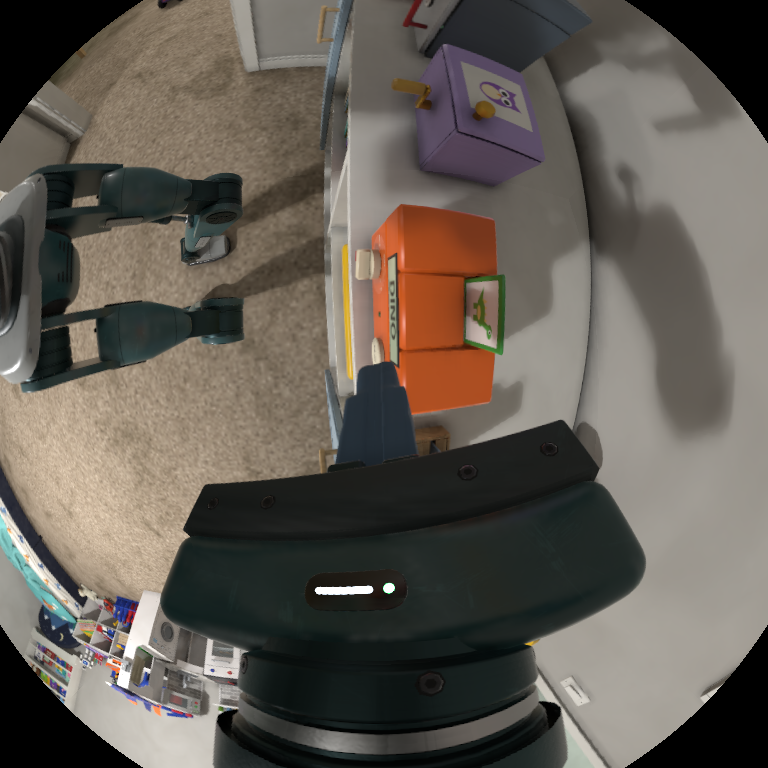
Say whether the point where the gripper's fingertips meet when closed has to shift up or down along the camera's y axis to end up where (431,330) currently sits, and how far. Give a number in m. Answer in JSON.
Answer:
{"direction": "up", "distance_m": 0.039}

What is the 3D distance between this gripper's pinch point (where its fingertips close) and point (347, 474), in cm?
9.1

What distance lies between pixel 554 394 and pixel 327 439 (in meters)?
0.92

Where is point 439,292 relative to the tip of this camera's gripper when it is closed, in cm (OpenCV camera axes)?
(4.5, -6.8, 4.7)

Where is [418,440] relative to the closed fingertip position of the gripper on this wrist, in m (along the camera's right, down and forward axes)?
(0.044, 0.071, 0.172)

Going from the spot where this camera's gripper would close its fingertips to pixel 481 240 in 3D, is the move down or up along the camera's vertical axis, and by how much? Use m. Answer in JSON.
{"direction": "up", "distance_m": 0.116}

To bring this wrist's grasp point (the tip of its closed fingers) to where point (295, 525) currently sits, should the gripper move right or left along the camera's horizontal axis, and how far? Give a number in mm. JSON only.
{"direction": "left", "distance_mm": 18}

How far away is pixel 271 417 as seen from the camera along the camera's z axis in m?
1.04

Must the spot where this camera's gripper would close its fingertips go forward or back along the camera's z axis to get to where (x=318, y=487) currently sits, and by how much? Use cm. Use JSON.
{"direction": "back", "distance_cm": 8.9}

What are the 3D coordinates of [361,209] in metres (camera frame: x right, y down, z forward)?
(-0.025, -0.192, 0.258)

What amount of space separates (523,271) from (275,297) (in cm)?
85.4

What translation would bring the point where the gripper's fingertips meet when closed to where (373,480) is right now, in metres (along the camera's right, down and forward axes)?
(0.000, 0.026, -0.091)

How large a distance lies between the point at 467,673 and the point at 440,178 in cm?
38.5

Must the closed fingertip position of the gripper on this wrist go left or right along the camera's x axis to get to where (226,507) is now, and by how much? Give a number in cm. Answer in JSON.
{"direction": "left", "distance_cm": 4.2}

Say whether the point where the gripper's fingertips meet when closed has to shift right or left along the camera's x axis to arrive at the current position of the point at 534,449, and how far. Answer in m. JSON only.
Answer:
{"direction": "right", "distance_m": 0.038}

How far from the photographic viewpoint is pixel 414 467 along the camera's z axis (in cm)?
6.3

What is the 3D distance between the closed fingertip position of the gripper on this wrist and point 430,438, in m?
0.20

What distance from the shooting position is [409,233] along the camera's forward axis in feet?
0.59

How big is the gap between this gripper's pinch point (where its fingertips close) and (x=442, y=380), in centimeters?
8.6

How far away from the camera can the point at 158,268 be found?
2.453 ft
